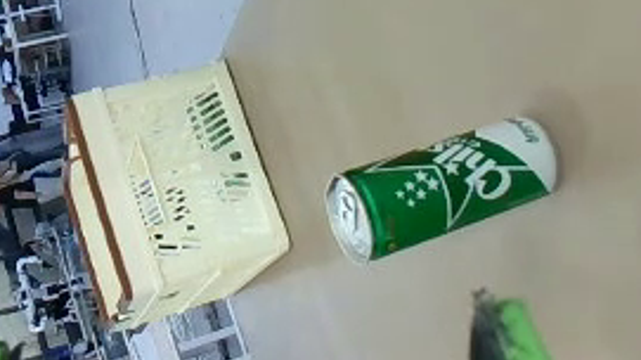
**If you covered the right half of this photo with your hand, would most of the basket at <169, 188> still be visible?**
yes

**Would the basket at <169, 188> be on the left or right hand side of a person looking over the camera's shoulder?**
left

